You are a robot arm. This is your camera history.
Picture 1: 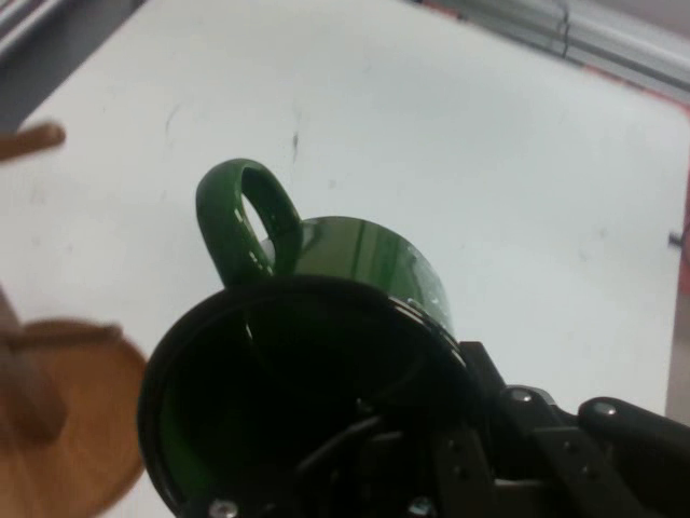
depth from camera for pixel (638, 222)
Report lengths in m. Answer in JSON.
{"answer_m": 0.654}
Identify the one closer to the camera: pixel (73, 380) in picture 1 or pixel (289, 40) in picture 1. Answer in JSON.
{"answer": "pixel (73, 380) in picture 1"}
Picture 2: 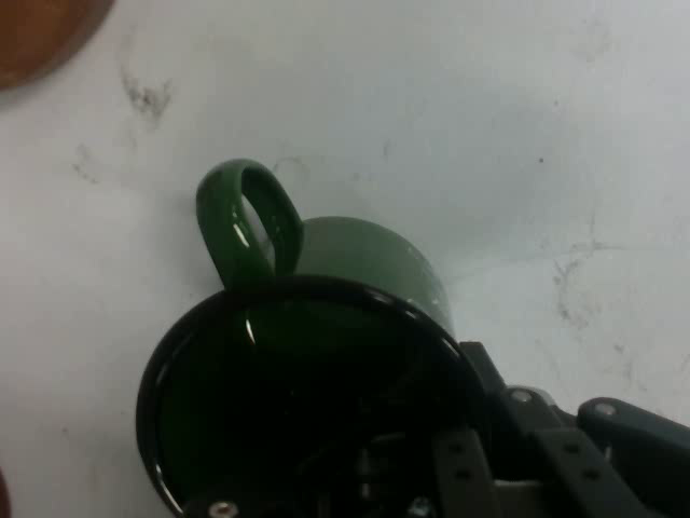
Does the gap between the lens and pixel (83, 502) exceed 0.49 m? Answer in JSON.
{"answer": false}
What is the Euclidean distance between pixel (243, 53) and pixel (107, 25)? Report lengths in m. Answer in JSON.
{"answer_m": 0.055}
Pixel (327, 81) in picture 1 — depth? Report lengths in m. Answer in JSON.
{"answer_m": 0.693}
